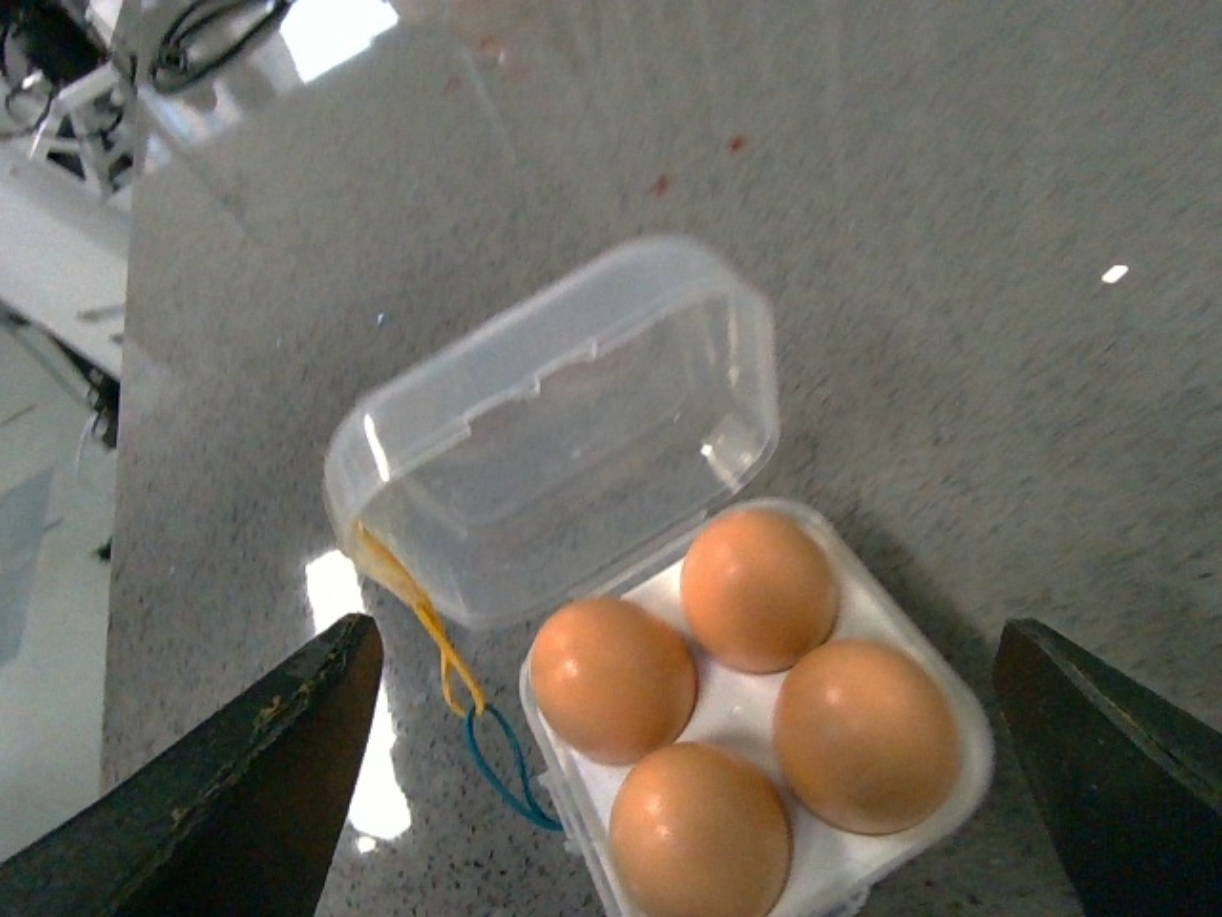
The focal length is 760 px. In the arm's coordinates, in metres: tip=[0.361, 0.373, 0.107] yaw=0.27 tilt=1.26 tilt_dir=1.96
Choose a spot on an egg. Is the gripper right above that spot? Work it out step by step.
Egg: at (701, 839)
Spot straight below the gripper: (781, 834)
Error right in the image ≈ -0.015 m
Error up in the image ≈ -0.003 m
Image right, in the arm's axes = (cos(yaw), sin(yaw)) = (cos(0.27), sin(0.27)) = (0.964, 0.267)
Image up, in the arm's axes = (-sin(yaw), cos(yaw)) = (-0.267, 0.964)
Move = error right × image right + error up × image up = -0.015 × (0.964, 0.267) + (-0.003) × (-0.267, 0.964) = (-0.014, -0.007) m
Goal = tip + move = (0.361, 0.373) + (-0.014, -0.007) = (0.347, 0.366) m
Distance to move = √((-0.014)² + (-0.007)²) = 0.016 m
Lined up (within 0.02 m)? 0.016 < 0.02, so yes
